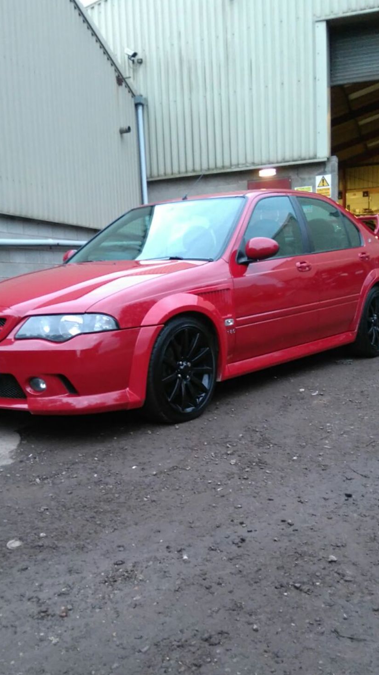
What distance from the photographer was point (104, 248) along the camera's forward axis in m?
4.95

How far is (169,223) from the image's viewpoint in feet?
15.7

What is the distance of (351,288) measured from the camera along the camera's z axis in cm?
538

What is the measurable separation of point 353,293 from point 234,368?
1619mm

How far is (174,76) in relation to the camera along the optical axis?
15334mm

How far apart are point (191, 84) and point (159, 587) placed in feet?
48.0

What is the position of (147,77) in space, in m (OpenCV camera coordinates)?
(-0.96, -5.90, 15.59)

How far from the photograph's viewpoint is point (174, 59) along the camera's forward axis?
15.3 m

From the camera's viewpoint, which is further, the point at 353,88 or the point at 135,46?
the point at 353,88

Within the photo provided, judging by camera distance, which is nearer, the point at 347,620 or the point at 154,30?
the point at 347,620

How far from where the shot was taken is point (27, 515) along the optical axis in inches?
105

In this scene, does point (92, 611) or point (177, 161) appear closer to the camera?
point (92, 611)

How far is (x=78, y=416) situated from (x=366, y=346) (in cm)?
271

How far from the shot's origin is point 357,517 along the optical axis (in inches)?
103

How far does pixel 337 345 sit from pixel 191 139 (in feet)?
36.4

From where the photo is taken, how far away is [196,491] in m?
2.88

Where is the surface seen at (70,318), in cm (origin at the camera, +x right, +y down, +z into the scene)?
(-62, -10, 347)

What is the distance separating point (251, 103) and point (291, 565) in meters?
13.9

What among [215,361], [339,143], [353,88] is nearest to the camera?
[215,361]

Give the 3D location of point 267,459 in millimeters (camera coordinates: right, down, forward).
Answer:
(382, 600, 3264)

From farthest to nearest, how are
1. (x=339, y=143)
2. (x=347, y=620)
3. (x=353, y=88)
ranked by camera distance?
(x=339, y=143), (x=353, y=88), (x=347, y=620)

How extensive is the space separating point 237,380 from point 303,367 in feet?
2.40

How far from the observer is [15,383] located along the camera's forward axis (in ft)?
11.5
